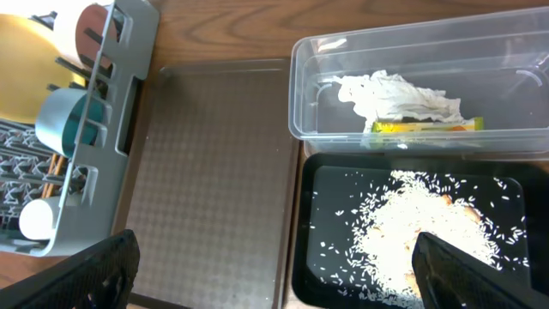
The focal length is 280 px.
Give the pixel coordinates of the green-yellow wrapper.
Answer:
(426, 126)

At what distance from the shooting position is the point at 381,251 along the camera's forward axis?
35.1 centimetres

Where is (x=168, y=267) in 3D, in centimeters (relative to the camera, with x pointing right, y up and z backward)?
(-15.8, -17.4, -42.5)

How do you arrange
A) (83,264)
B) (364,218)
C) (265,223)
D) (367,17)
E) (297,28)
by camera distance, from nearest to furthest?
(83,264)
(364,218)
(265,223)
(367,17)
(297,28)

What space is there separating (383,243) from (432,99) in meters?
0.20

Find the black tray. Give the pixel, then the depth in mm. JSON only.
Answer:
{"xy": [330, 185], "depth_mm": 391}

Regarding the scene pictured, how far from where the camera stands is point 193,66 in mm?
505

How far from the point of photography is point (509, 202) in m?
0.33

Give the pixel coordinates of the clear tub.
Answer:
(299, 94)

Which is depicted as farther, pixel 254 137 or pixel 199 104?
pixel 199 104

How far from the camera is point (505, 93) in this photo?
35.7 centimetres

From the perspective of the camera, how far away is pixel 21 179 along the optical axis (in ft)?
1.64

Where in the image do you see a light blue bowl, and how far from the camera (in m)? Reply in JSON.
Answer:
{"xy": [65, 124], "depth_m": 0.399}

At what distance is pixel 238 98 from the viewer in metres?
0.47

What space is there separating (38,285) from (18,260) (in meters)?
0.64

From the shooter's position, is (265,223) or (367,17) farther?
(367,17)

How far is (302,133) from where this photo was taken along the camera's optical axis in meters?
0.32

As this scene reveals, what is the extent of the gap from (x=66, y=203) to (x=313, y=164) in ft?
1.17

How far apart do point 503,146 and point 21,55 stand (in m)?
0.73

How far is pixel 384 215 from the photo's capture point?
14.21 inches

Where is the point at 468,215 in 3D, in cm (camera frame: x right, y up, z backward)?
(23.8, -7.4, -33.4)

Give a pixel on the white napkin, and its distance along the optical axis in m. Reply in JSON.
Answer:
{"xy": [395, 94], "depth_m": 0.373}
